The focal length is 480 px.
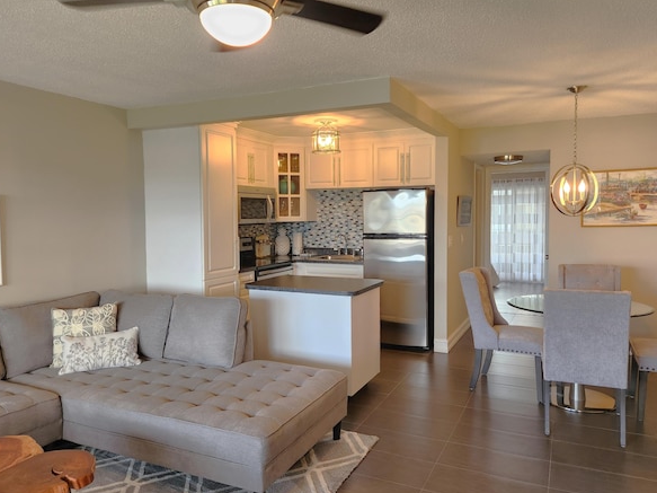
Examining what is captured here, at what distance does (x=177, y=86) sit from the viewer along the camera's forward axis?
343 cm

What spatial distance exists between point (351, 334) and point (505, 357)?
2093 millimetres

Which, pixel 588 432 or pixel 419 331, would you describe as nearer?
pixel 588 432

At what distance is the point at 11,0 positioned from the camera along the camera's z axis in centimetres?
203

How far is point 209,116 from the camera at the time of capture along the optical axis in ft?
12.7

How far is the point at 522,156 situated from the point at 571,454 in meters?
3.45

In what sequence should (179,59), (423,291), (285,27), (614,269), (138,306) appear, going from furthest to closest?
(423,291) → (614,269) → (138,306) → (179,59) → (285,27)

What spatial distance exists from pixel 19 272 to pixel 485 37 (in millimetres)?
3392

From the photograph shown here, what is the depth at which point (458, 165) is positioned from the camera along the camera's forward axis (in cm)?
523

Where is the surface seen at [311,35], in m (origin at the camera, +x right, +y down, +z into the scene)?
(-0.09, -1.07, 2.44)

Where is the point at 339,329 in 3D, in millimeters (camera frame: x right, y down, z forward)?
(82, 600, 3485)

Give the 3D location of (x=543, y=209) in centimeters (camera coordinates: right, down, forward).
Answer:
(422, -73, 940)

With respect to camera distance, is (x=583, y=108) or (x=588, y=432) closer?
(x=588, y=432)

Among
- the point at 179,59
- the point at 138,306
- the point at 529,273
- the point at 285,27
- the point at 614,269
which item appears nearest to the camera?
the point at 285,27

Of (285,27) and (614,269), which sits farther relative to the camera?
(614,269)

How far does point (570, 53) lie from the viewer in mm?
2730

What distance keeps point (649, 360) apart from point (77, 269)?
4150mm

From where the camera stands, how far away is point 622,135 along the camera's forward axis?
14.9ft

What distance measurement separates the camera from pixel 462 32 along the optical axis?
241 cm

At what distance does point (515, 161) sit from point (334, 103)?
3148 millimetres

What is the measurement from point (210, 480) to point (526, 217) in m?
8.62

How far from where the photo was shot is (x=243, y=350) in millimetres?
3264

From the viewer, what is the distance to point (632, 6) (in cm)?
211
